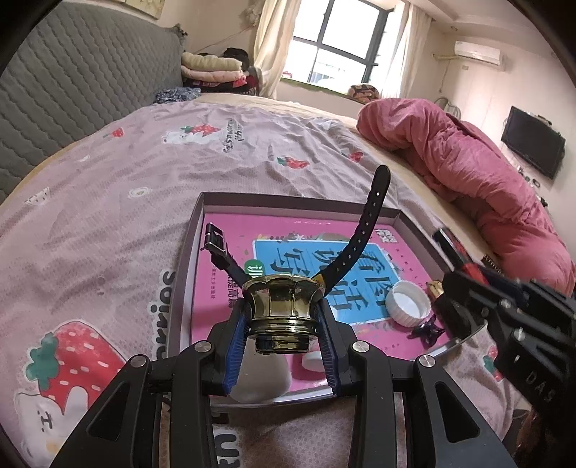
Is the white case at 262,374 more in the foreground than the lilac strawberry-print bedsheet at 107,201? yes
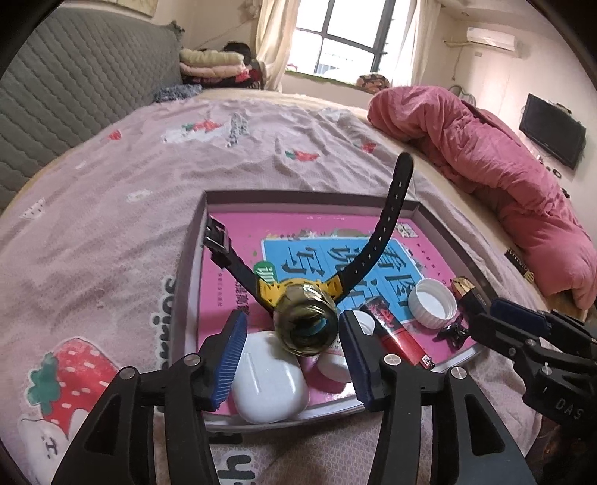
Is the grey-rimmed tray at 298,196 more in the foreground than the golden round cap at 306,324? no
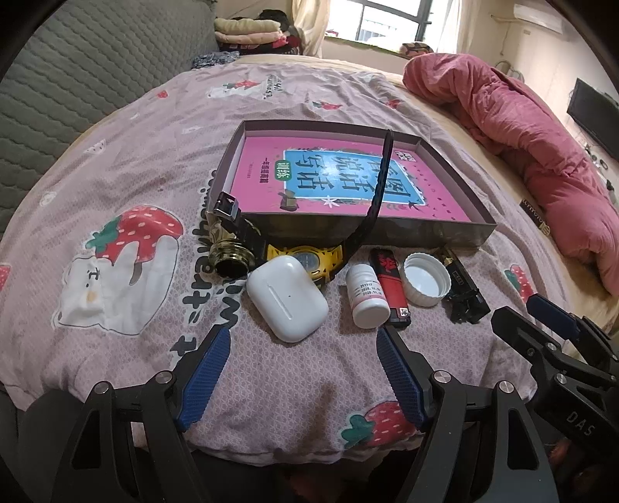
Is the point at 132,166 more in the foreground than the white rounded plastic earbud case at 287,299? no
